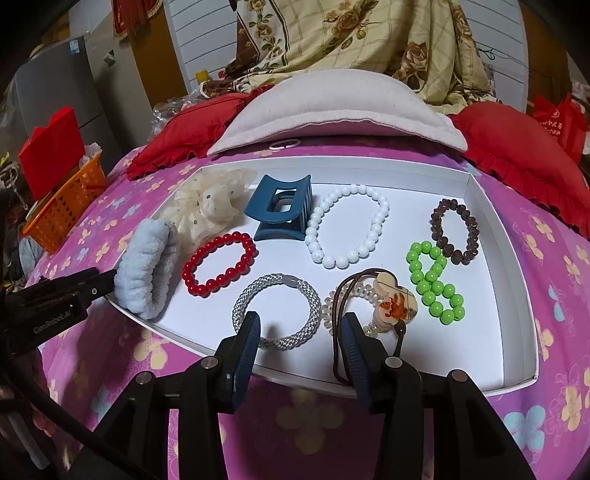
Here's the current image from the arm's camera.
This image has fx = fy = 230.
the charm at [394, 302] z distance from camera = 12.6 centimeters
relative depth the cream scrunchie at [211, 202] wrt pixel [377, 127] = -7.5 centimeters
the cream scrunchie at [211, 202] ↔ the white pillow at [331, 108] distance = 23.2 centimeters
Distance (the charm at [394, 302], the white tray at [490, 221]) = 12.5 centimeters
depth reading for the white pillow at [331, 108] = 27.8 centimeters
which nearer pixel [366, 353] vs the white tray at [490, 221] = pixel [366, 353]
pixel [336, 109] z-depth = 27.7 centimeters
